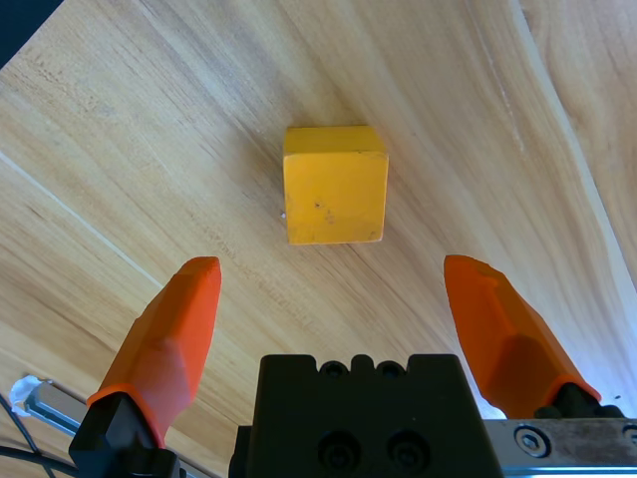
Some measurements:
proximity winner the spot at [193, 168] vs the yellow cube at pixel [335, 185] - the yellow cube at pixel [335, 185]
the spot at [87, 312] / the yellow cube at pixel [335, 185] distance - 17 centimeters
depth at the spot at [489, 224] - 21 centimeters
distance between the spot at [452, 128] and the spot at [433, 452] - 15 centimeters
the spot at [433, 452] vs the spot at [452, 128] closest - the spot at [433, 452]
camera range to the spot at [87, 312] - 22 centimeters
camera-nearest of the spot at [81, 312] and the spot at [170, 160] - the spot at [170, 160]
